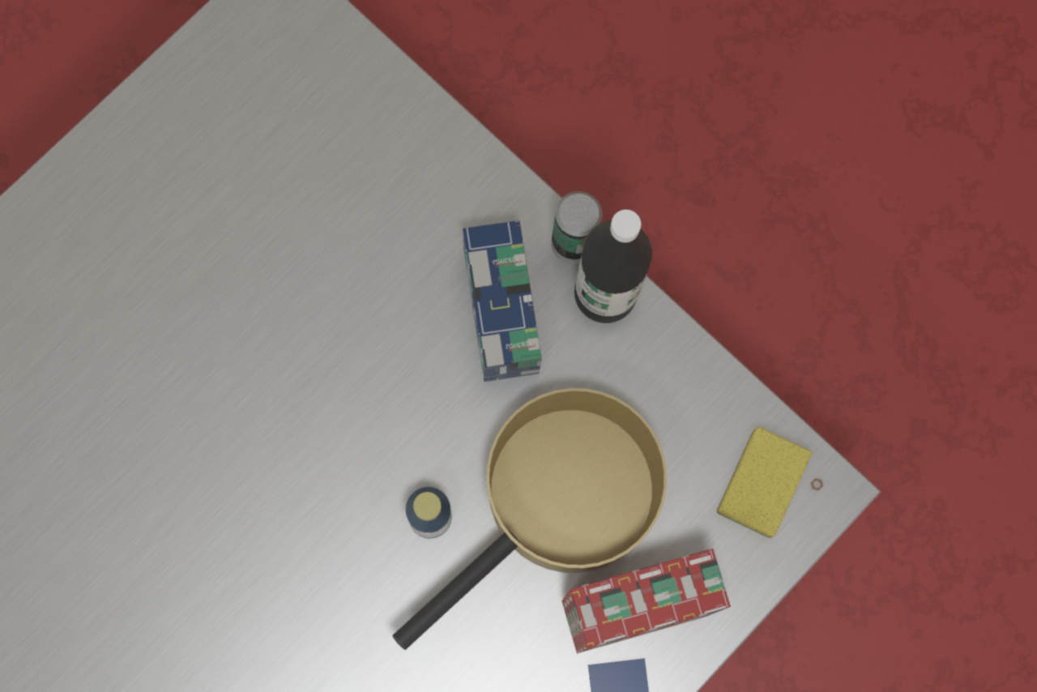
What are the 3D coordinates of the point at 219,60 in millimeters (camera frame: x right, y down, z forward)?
(-367, -351, 2121)

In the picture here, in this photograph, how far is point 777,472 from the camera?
6.574 feet

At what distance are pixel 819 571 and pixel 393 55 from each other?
115.4 cm

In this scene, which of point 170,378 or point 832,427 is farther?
point 832,427

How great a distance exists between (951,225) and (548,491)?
1.17 metres

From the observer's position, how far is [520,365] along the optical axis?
77.83 inches

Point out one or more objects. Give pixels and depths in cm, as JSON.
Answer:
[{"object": "pot", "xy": [562, 492], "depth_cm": 201.7}, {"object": "box", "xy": [501, 301], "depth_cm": 197.1}]

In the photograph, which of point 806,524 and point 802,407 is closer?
point 806,524

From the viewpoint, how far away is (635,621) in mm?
1784

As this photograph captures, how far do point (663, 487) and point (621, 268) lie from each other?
0.821 feet

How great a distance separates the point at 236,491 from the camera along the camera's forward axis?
6.605ft

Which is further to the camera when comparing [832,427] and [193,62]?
[832,427]

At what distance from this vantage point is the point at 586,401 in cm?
198.0

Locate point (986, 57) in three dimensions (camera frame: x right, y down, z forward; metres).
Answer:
(0.800, -0.492, 2.952)

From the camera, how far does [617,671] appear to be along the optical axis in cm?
197.6

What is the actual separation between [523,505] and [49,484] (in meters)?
0.55

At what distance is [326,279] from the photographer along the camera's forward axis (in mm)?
2067

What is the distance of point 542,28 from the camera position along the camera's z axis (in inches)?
115.96
